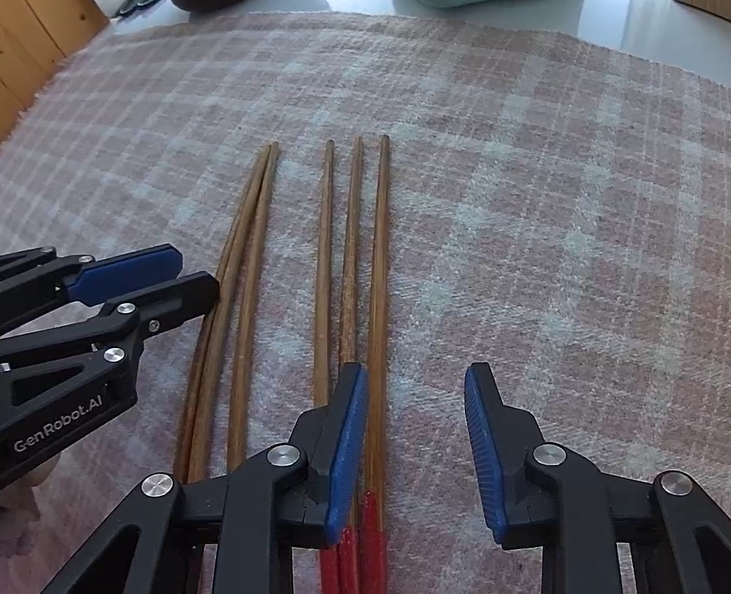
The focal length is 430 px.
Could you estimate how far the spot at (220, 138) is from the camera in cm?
23.3 cm
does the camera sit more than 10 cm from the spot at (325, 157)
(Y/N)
Y
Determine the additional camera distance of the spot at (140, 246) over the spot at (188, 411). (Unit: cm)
5.0 cm
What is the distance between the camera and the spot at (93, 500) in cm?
16.4 cm
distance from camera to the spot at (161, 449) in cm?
16.6 cm
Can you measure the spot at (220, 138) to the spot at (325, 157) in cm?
7.8 cm
